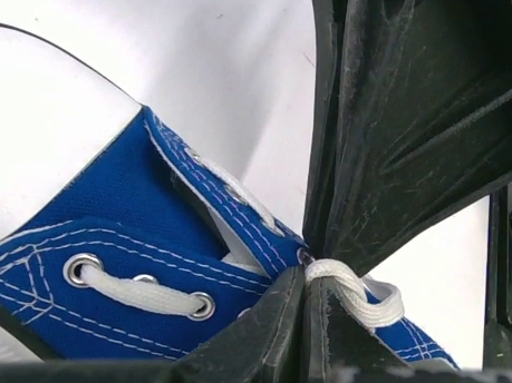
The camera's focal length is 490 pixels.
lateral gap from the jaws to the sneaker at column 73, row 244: 6.1 cm left
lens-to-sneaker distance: 12.5 cm
